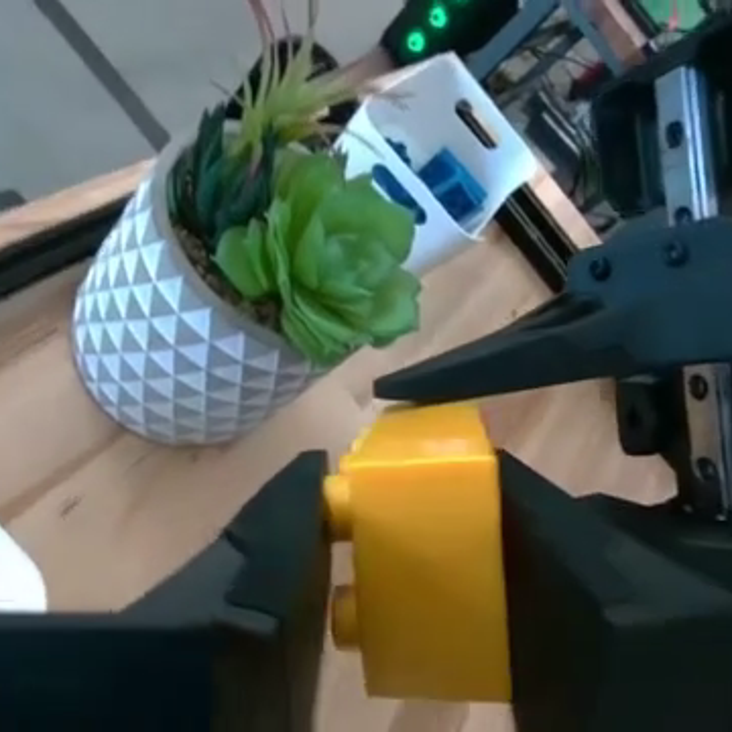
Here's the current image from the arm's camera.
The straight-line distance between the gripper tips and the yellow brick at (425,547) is 0.023 metres.
